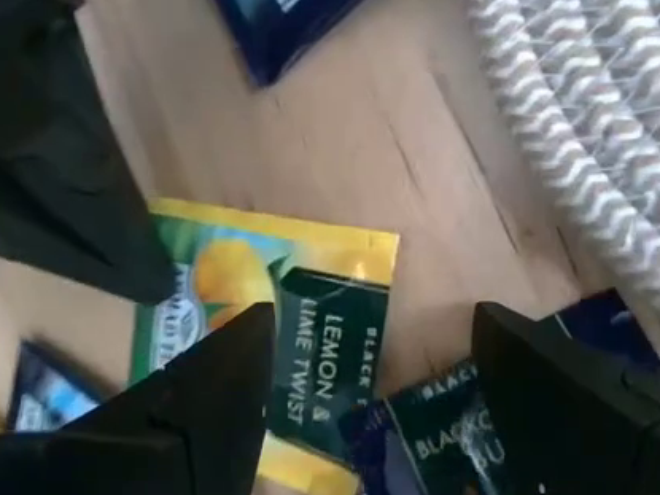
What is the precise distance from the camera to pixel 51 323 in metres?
0.17

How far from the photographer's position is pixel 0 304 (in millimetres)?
185

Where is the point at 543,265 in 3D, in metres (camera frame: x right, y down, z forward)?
(0.043, 0.004, 0.105)

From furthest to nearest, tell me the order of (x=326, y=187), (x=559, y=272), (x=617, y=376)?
(x=326, y=187), (x=559, y=272), (x=617, y=376)

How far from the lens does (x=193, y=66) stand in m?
0.14

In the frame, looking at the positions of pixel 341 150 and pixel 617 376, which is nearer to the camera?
pixel 617 376

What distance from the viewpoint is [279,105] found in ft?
0.43

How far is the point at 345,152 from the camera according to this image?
0.402ft

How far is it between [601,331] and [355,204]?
0.191ft

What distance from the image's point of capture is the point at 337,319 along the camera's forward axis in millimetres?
125

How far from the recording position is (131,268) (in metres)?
0.13

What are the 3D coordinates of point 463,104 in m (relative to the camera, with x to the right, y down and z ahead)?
(0.029, -0.031, 0.110)

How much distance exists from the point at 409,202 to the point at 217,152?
0.183 feet

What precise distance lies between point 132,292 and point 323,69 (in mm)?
74

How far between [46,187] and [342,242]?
2.59 inches

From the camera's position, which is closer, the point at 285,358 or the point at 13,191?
the point at 13,191

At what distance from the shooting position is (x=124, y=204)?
0.402 ft

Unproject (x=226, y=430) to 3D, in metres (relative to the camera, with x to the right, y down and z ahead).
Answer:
(-0.014, 0.025, 0.073)

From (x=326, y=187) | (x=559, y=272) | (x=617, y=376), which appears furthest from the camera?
(x=326, y=187)

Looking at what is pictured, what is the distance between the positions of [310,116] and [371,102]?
16mm

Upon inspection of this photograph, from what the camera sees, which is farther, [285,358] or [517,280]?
[285,358]

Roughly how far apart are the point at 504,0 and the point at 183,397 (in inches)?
3.62

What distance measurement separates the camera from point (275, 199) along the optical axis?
132 millimetres
